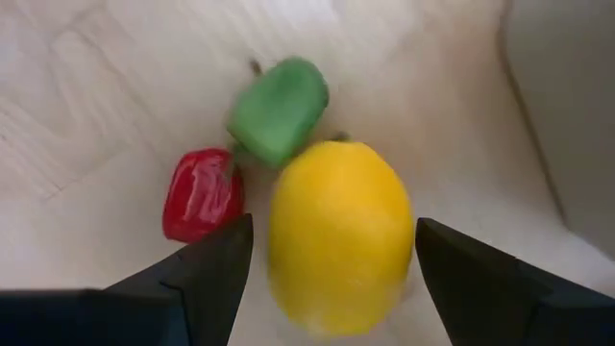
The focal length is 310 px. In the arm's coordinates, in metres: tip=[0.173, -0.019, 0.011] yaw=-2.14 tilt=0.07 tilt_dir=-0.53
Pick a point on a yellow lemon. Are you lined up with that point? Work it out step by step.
Yellow lemon: at (338, 235)
Going straight down, the gripper lands at: (339, 228)
Error right in the image ≈ -0.002 m
Error up in the image ≈ 0.009 m, ignoring height (the point only appears below the landing spot because of the viewpoint)
Image right, in the arm's axes = (cos(yaw), sin(yaw)) = (cos(-2.14), sin(-2.14)) = (-0.539, -0.842)
Image up, in the arm's axes = (-sin(yaw), cos(yaw)) = (0.842, -0.539)
Move = error right · image right + error up · image up = -0.002 · (-0.539, -0.842) + 0.009 · (0.842, -0.539) = (0.009, -0.003) m
Goal = tip + move = (0.173, -0.019) + (0.009, -0.003) = (0.182, -0.022) m
Distance to move = √(0.009² + (-0.003)²) = 0.009 m
Lined up (within 0.02 m)? 0.009 < 0.02, so yes
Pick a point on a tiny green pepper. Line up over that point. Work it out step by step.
Tiny green pepper: at (280, 111)
Going straight down, the gripper lands at: (339, 228)
Error right in the image ≈ -0.020 m
Error up in the image ≈ 0.041 m
Image right, in the arm's axes = (cos(yaw), sin(yaw)) = (cos(-2.14), sin(-2.14)) = (-0.539, -0.842)
Image up, in the arm's axes = (-sin(yaw), cos(yaw)) = (0.842, -0.539)
Move = error right · image right + error up · image up = -0.020 · (-0.539, -0.842) + 0.041 · (0.842, -0.539) = (0.045, -0.005) m
Goal = tip + move = (0.173, -0.019) + (0.045, -0.005) = (0.218, -0.024) m
Distance to move = √(0.045² + (-0.005)²) = 0.045 m
Lined up before the move (within 0.02 m)? 0.045 ≥ 0.02, so no
